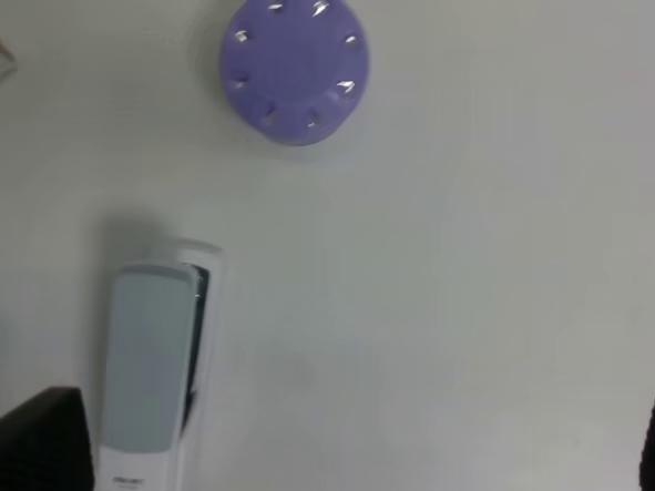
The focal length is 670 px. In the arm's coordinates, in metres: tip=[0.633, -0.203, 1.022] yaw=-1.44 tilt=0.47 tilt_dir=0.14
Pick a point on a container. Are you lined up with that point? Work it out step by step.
Container: at (292, 69)
Where the gripper would land: (346, 351)
Error right in the picture ≈ -0.028 m
Error up in the picture ≈ 0.144 m
Picture right, in the arm's axes = (cos(yaw), sin(yaw)) = (cos(-1.44), sin(-1.44)) = (0.130, -0.991)
Picture up, in the arm's axes = (-sin(yaw), cos(yaw)) = (0.991, 0.130)
Move = error right × picture right + error up × picture up = -0.028 × (0.130, -0.991) + 0.144 × (0.991, 0.130) = (0.139, 0.046) m
Target = tip + move = (0.633, -0.203) + (0.139, 0.046) = (0.772, -0.157) m
Length of the move = √(0.139² + 0.046²) = 0.146 m
Lined up (within 0.02 m)? 0.146 ≥ 0.02, so no
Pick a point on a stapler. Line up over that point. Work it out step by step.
Stapler: at (150, 381)
Where the gripper would land: (346, 351)
Error right in the picture ≈ -0.094 m
Error up in the picture ≈ -0.011 m
Picture right, in the arm's axes = (cos(yaw), sin(yaw)) = (cos(-1.44), sin(-1.44)) = (0.130, -0.991)
Picture up, in the arm's axes = (-sin(yaw), cos(yaw)) = (0.991, 0.130)
Move = error right × picture right + error up × picture up = -0.094 × (0.130, -0.991) + (-0.011) × (0.991, 0.130) = (-0.023, 0.092) m
Target = tip + move = (0.633, -0.203) + (-0.023, 0.092) = (0.610, -0.111) m
Length of the move = √((-0.023)² + 0.092²) = 0.095 m
Lined up to begin with (within 0.02 m)? 0.095 ≥ 0.02, so no
